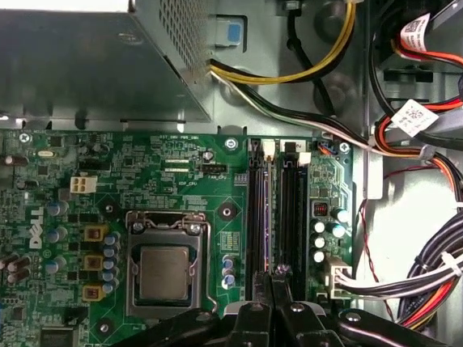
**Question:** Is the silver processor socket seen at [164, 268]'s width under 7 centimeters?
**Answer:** yes

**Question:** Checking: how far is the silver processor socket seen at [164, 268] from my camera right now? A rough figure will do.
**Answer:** 20 centimeters.

